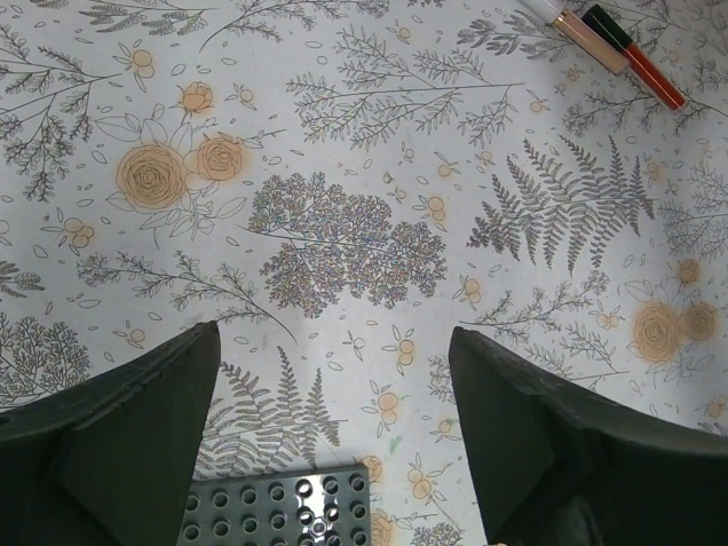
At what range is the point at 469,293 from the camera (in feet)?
1.096

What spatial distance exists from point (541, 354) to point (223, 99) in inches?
10.60

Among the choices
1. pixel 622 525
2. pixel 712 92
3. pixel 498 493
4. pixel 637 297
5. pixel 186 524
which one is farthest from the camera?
pixel 712 92

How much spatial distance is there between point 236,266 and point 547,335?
0.217 m

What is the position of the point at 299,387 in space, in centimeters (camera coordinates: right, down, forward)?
(-4.0, 7.0, 29.8)

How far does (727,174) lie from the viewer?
1.322 feet

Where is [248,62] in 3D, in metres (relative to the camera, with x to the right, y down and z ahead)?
(-0.072, -0.131, 0.304)

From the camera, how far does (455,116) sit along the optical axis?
0.341 meters

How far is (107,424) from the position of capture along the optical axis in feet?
0.258

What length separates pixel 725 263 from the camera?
0.396 meters

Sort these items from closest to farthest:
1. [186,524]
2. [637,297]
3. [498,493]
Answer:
1. [498,493]
2. [186,524]
3. [637,297]

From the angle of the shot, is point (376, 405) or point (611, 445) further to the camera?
point (376, 405)

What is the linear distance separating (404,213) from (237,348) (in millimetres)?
137

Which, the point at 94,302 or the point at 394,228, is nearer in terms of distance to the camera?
the point at 94,302

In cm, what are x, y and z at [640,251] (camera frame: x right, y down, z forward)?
(20.5, -1.6, 37.5)

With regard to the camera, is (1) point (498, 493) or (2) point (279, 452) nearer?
(1) point (498, 493)

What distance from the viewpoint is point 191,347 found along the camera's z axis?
0.123 m

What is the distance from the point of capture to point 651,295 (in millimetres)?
375

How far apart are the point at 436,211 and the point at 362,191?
52 mm

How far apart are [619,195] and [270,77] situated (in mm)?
265

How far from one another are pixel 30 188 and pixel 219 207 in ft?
0.341

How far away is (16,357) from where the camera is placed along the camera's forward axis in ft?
0.842

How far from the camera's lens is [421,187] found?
13.00 inches
